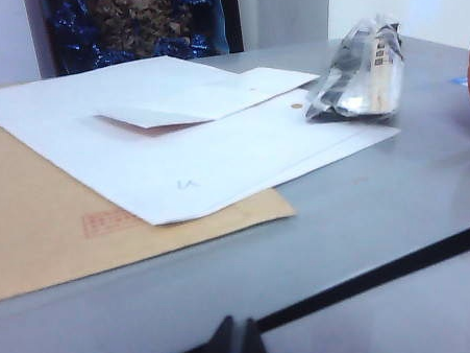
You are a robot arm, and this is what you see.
For this frame, decide whether the end effector is aligned with the crumpled silver foil packet seen at [360, 72] to within 4 cm.

nope

How far ahead of your fingertips is the tan envelope seen at [16, 218], counting only the way the gripper faces (centimetres)? Tell me briefly.

6.2 cm from the fingertips.

Approach-axis distance from fingertips to the crumpled silver foil packet seen at [360, 72], please. I need it in centimetres. Tell me briefly.

22.2 cm more.

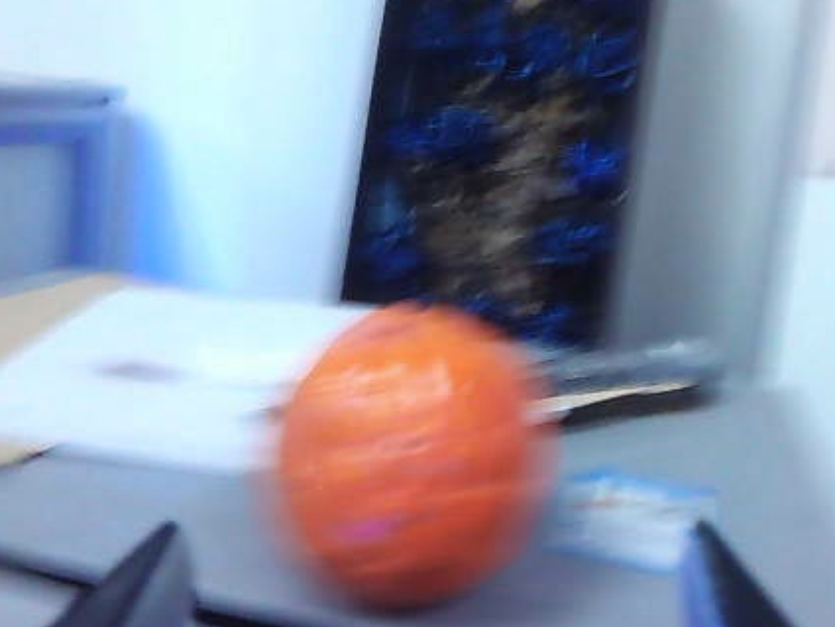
For this frame, decide whether the end effector is aligned with the small round orange-red dimpled orange seen at [409, 453] to within 4 cm.

nope

How far ahead of your fingertips is the small round orange-red dimpled orange seen at [409, 453], counting only the way the gripper faces (centimetres)? Tell me briefly.

8.9 cm from the fingertips.

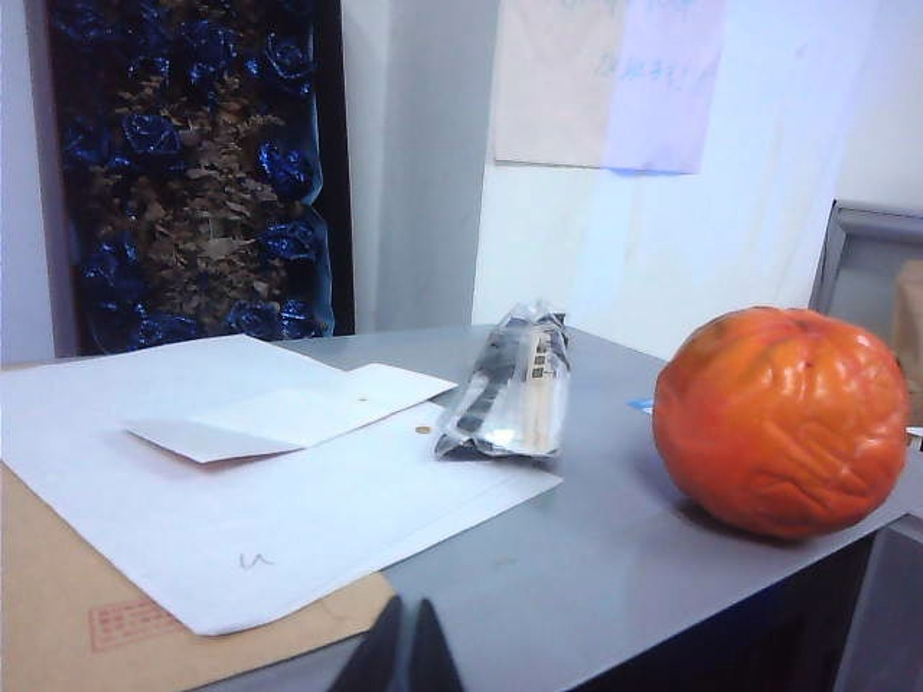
For this frame, decide whether the end effector is aligned with the orange seen at [783, 421] to within 5 cm.

nope

How far ahead of your fingertips is the orange seen at [783, 421], counting only the way the gripper faces (centimetres)? Tell me briefly.

9.1 cm from the fingertips.

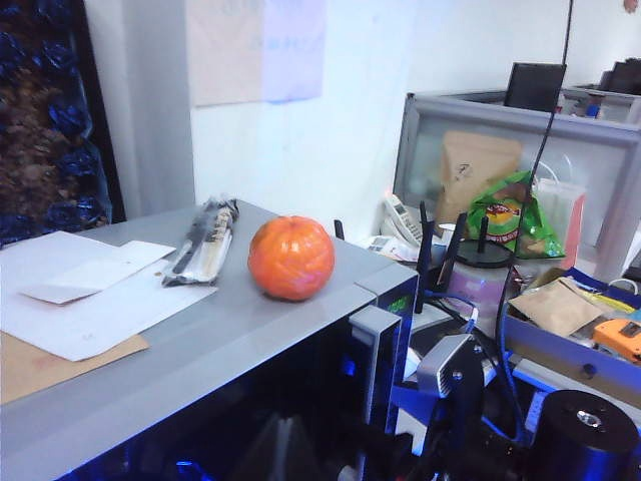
How far ahead of your fingertips is the wrapped pack seen at [200, 241], counting only the way the gripper faces (centimetres)? Tell me briefly.

36.4 cm from the fingertips.

